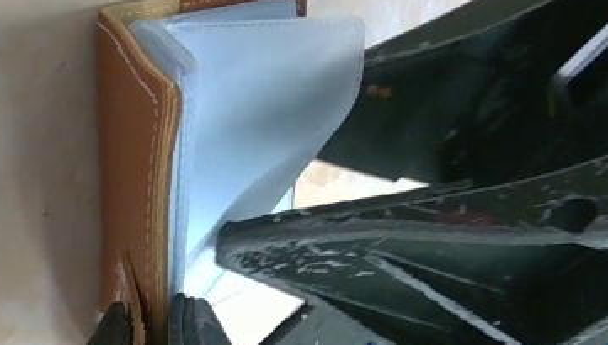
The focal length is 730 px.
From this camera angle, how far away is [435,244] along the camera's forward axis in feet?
0.580

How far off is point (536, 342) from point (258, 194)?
7.8 centimetres

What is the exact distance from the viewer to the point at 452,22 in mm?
212

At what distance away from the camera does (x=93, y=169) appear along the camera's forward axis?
7.38 inches

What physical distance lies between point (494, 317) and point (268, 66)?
0.277ft

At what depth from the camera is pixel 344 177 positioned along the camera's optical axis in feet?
1.034

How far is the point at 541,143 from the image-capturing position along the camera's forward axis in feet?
0.716

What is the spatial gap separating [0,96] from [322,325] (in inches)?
8.46

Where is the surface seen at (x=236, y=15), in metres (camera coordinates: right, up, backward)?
(-0.021, 0.046, -0.219)

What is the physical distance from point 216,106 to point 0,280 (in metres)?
0.069

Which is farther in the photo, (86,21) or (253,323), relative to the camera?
(253,323)

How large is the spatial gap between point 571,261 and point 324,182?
13.1 centimetres

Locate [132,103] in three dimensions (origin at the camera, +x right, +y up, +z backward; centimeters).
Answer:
(-3.8, 1.5, -15.6)

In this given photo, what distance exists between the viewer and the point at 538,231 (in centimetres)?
16.1

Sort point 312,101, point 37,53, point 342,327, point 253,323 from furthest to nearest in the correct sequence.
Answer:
point 342,327 → point 253,323 → point 312,101 → point 37,53

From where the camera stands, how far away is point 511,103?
22.6 cm

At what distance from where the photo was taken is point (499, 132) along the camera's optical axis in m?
0.232

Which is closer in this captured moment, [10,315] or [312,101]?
[10,315]

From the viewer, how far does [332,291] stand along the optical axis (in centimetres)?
19.2

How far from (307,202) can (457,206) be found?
5.16 inches

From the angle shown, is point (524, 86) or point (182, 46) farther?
point (524, 86)

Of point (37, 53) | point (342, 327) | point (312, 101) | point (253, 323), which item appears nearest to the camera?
point (37, 53)

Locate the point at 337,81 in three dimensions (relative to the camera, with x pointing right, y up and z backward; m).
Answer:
(0.008, 0.025, -0.208)
